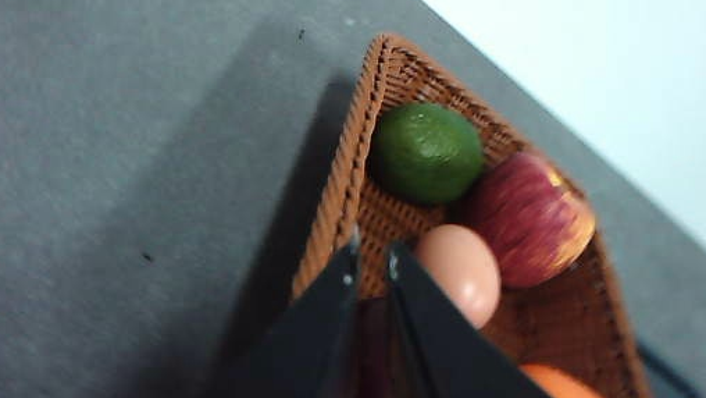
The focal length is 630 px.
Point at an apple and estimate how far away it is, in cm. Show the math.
Position in the image: (535, 223)
Endpoints: (493, 170), (563, 268)
Apparent size = √((563 - 493)² + (268 - 170)²) = 120 px
Actual size ≈ 6.9 cm
Depth = focal length × actual size / apparent size = 630 × 6.9 / 120 = 36.2 cm
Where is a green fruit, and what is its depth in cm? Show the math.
Position in the image: (427, 159)
Endpoints: (427, 103), (427, 203)
Apparent size = 203 - 103 = 100 px
Actual size ≈ 5.9 cm
Depth = focal length × actual size / apparent size = 630 × 5.9 / 100 = 37.2 cm
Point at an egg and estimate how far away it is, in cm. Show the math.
Position in the image: (455, 256)
Endpoints: (432, 229), (496, 306)
Apparent size = √((496 - 432)² + (306 - 229)²) = 100 px
Actual size ≈ 4.9 cm
Depth = focal length × actual size / apparent size = 630 × 4.9 / 100 = 30.9 cm
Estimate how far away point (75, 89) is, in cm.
28.7
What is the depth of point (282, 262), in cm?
29.9
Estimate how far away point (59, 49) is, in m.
0.30
